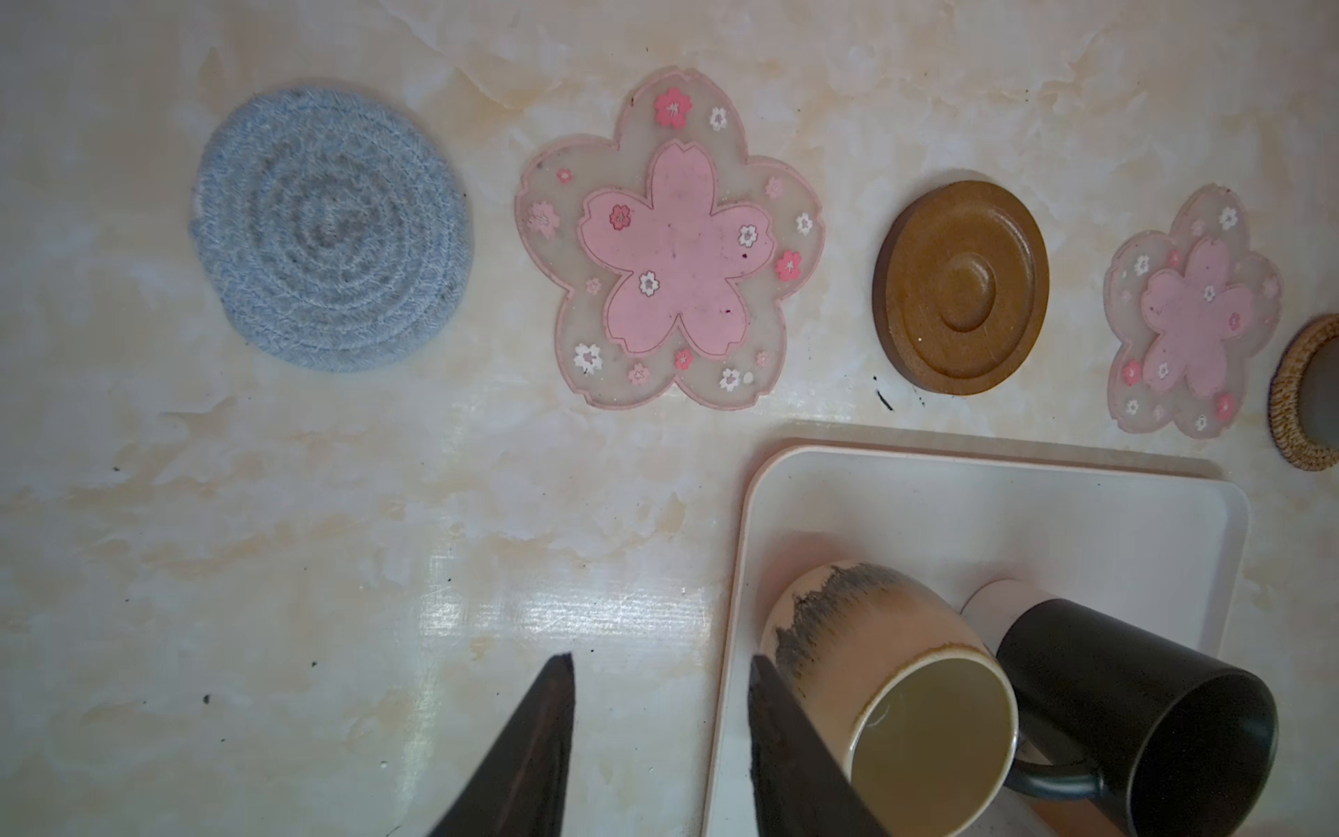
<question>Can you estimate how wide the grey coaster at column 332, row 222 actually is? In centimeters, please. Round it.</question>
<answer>10 centimeters.</answer>
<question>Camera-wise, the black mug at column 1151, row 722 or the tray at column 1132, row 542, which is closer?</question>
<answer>The black mug.</answer>
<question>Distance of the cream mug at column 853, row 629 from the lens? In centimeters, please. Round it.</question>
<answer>20 centimeters.</answer>
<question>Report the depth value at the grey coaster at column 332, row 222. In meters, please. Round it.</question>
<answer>0.20 meters.</answer>
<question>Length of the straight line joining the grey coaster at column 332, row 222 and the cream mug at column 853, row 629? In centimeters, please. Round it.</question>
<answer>27 centimeters.</answer>
